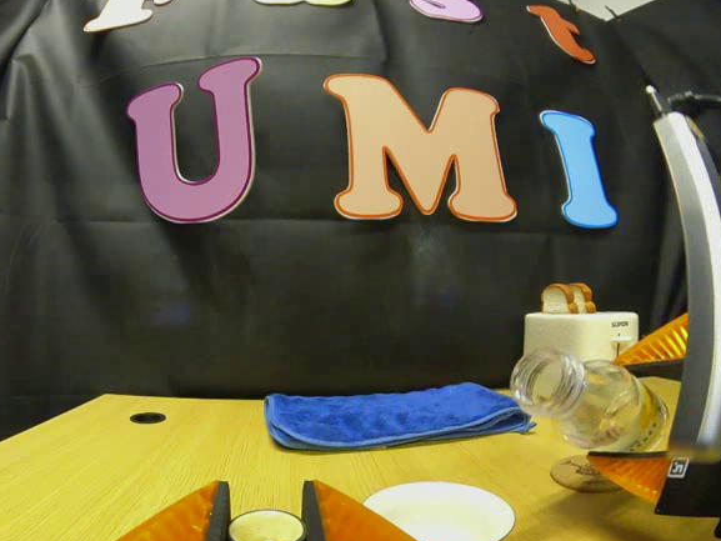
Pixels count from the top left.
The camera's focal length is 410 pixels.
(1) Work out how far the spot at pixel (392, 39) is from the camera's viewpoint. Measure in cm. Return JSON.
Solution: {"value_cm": 70.8}
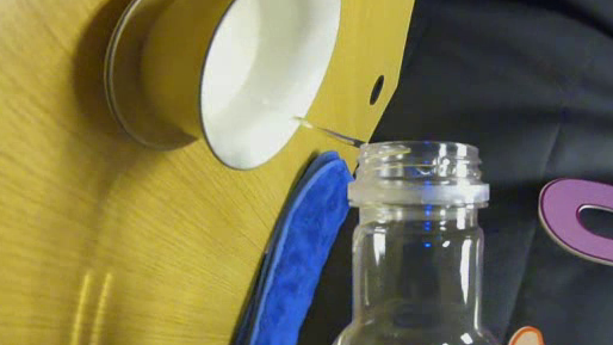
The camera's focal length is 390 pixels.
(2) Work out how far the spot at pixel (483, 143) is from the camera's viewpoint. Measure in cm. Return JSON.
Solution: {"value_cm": 66.7}
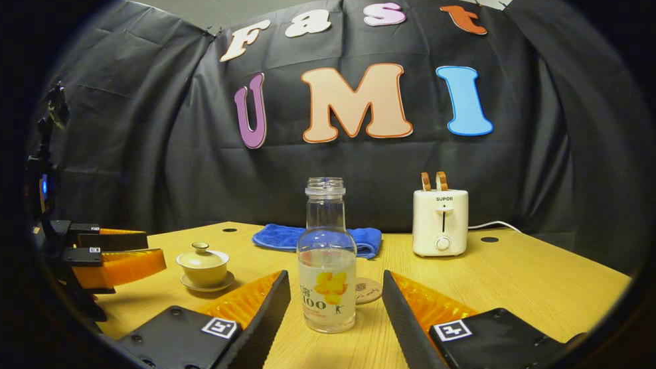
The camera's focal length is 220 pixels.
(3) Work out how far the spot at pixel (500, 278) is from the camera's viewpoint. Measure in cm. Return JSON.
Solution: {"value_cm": 23.1}
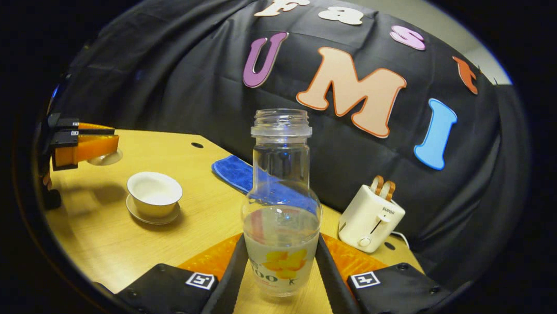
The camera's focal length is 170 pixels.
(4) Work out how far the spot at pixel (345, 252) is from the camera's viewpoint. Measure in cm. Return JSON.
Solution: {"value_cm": 9.5}
